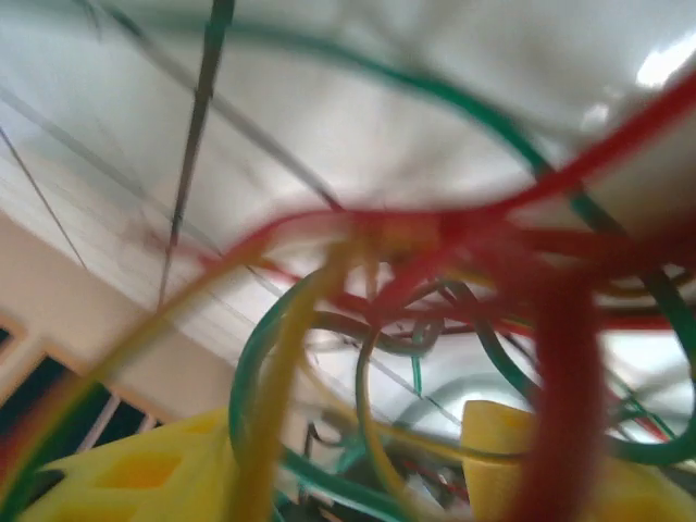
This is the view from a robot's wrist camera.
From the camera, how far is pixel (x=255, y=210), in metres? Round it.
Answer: 0.14 m.
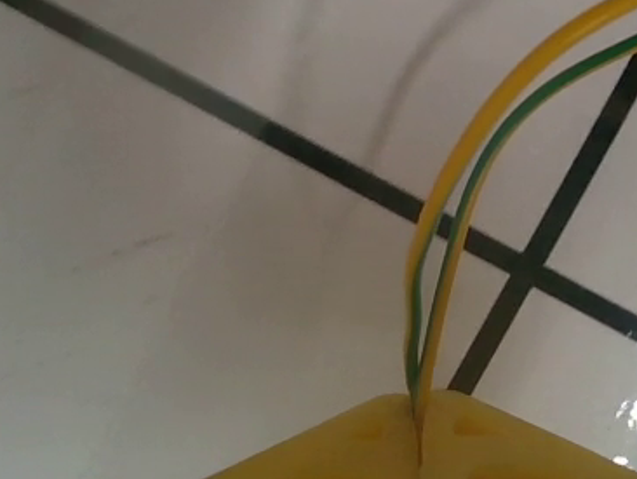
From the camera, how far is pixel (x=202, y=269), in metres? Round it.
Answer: 0.11 m.
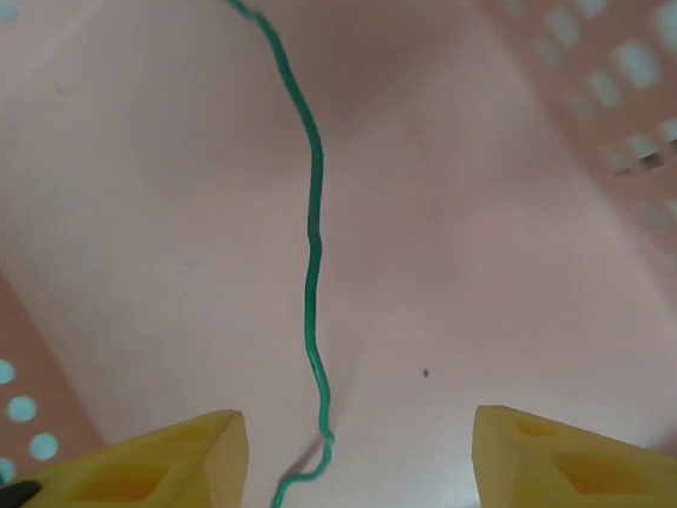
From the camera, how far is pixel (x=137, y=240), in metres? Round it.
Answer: 0.17 m.
